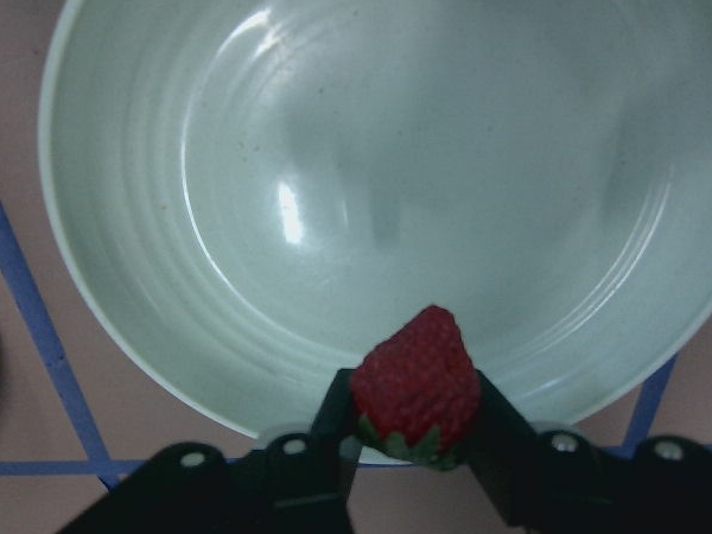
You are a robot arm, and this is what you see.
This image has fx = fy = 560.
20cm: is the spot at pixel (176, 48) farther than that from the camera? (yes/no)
No.
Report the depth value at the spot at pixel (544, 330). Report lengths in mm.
~193mm.
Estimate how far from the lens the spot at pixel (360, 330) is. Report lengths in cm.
~19.7cm.
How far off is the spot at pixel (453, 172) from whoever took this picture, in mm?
~164mm.
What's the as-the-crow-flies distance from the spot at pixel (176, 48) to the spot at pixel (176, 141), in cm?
~2.6cm.
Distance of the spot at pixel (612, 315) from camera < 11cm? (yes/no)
No.
